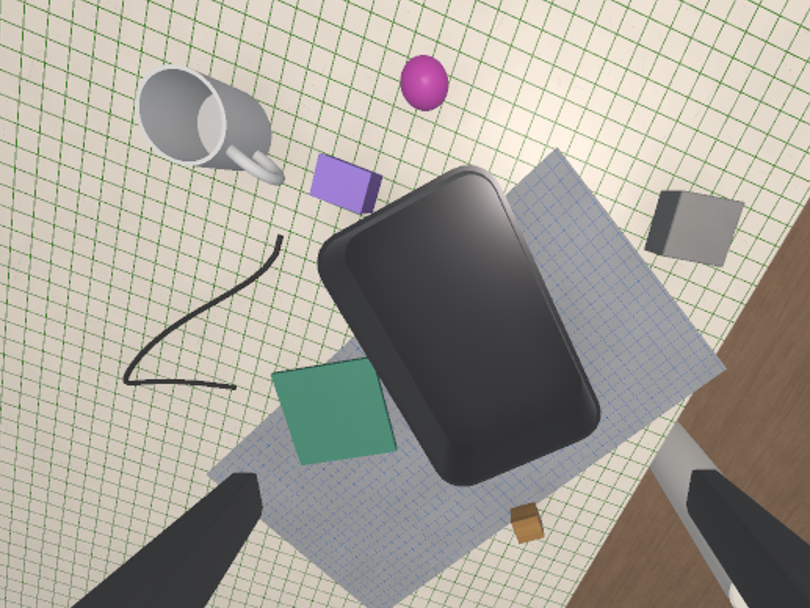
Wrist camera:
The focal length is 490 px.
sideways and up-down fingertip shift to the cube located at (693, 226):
right: 182 millimeters, up: 41 millimeters
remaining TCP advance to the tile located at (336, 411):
368 millimeters
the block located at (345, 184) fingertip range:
354 millimeters
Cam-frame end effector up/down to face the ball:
up
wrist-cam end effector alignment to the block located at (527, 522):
right: 59 millimeters, down: 271 millimeters
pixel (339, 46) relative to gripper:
left: 112 millimeters, up: 182 millimeters, forward: 380 millimeters
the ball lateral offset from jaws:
left: 38 millimeters
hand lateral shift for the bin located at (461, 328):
left: 11 millimeters
